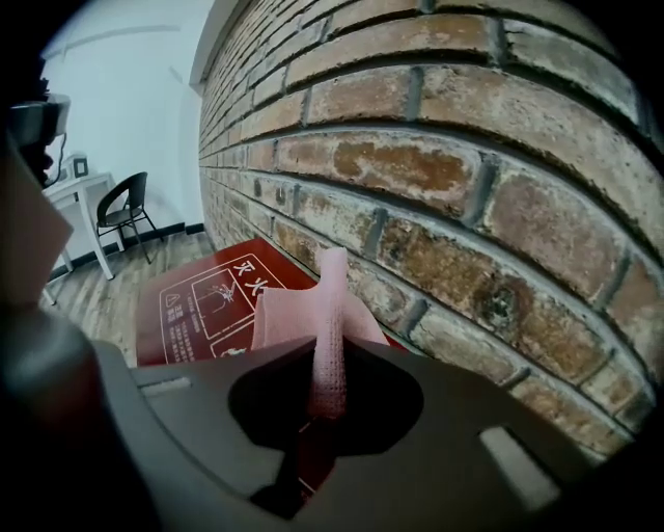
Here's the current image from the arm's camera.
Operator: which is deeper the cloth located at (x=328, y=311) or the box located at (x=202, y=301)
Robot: The box
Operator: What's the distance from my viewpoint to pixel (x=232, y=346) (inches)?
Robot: 3.9 inches
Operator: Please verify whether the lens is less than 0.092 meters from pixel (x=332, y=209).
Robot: No
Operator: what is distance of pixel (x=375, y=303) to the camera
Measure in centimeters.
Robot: 15.3 centimeters
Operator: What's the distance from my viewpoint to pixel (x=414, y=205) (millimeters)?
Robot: 102 millimeters
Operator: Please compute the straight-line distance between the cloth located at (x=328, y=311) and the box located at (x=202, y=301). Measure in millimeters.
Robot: 128 millimeters
